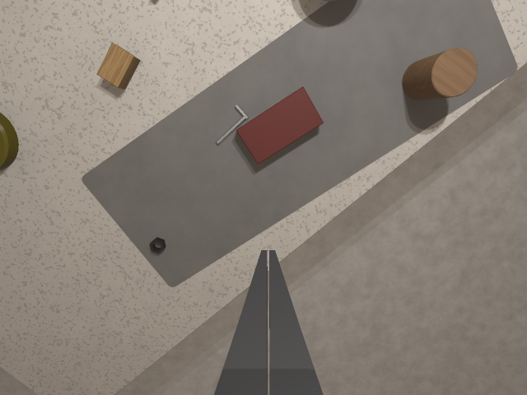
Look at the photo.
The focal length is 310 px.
gripper to the block located at (x=280, y=125): go left or go right?
(a) right (b) left
-> (a)
How far left or right of the fingertips is the hex key?
(a) 4.3 centimeters to the right (b) 4.3 centimeters to the left
-> (b)
from the fingertips, is the nut under 50 centimeters away
(a) No (b) Yes
-> (b)
How far across, left or right, is the cylinder from the jaws?
(a) 19.2 centimeters to the left (b) 19.2 centimeters to the right
-> (b)
I'm aiming for the block located at (x=118, y=67): left or right from here?
(a) left (b) right
-> (a)
